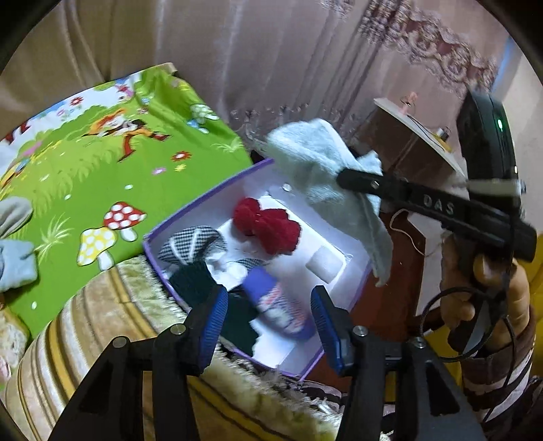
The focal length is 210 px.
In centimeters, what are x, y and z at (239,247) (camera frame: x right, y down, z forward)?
(-4.9, 2.4, 36.6)

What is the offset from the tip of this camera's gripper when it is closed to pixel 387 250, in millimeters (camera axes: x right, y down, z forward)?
(104, -21, 28)

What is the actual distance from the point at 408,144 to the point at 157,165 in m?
1.460

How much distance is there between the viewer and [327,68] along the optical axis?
988 mm

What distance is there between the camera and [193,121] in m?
0.370

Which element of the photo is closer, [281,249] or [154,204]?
[154,204]

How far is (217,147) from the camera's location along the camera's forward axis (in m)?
0.349

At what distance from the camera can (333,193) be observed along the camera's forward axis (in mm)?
183

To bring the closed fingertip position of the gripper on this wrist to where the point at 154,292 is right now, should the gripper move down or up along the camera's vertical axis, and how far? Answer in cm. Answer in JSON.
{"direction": "down", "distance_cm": 2.0}

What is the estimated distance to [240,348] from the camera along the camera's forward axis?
0.260 m

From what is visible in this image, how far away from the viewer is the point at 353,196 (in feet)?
0.560

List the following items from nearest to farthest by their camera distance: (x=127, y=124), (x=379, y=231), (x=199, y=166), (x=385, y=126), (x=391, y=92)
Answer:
(x=379, y=231), (x=199, y=166), (x=127, y=124), (x=391, y=92), (x=385, y=126)

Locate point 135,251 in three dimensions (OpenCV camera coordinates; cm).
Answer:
(-15.7, 2.1, 21.4)

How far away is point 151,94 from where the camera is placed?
38.6cm

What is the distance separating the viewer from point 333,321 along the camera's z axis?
83 mm

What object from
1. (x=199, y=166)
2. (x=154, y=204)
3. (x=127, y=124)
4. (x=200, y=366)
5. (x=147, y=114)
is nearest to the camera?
(x=200, y=366)

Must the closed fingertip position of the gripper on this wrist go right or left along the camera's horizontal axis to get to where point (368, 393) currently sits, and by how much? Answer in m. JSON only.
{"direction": "right", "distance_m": 0.030}

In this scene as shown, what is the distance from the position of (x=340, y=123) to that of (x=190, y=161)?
1516 millimetres

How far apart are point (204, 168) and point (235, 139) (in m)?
0.106

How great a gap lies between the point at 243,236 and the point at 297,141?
8.78 inches

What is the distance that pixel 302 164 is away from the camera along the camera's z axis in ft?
0.598

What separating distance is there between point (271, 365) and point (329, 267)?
20.9 cm

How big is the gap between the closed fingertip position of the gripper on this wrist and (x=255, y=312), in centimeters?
18.1

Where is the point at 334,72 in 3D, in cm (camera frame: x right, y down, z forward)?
(47.1, -114.6, 109.9)

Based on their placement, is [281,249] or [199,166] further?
[281,249]

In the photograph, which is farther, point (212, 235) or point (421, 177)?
point (421, 177)

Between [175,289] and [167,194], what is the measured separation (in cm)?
13.5
